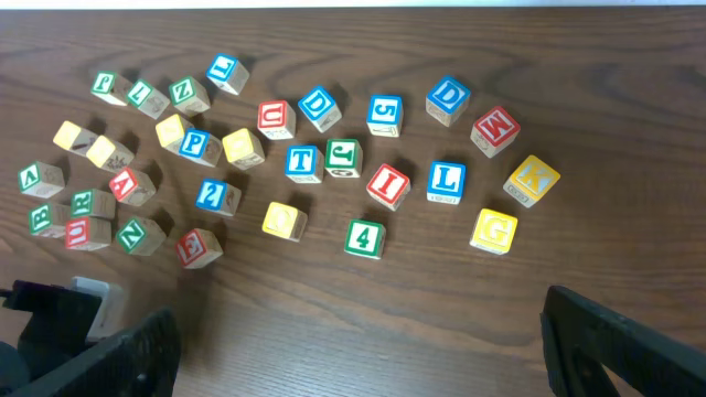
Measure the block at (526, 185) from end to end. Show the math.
Actual size ≈ 3.8 cm
Endpoints: (514, 198), (547, 165)
Apparent size = sqrt((547 - 514)^2 + (198 - 165)^2) = 47 px
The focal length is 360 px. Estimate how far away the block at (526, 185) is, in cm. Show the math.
Depth = focal length * actual size / apparent size = 360 * 3.8 / 47 = 29.1 cm
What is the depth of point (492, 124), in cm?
32.0
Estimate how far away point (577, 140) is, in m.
0.33
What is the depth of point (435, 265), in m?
0.33
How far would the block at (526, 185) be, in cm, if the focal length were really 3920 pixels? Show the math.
Depth = focal length * actual size / apparent size = 3920 * 3.8 / 47 = 316.9 cm
